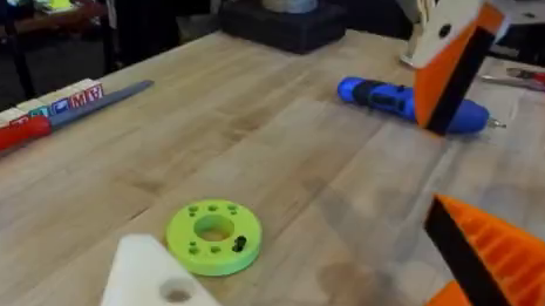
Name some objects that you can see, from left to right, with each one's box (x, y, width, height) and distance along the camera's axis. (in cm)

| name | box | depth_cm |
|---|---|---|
| lime green plastic disc | [166, 199, 95, 78] | 41.1 |
| black plastic box | [219, 0, 127, 54] | 86.3 |
| blue electric screwdriver | [338, 77, 167, 57] | 55.1 |

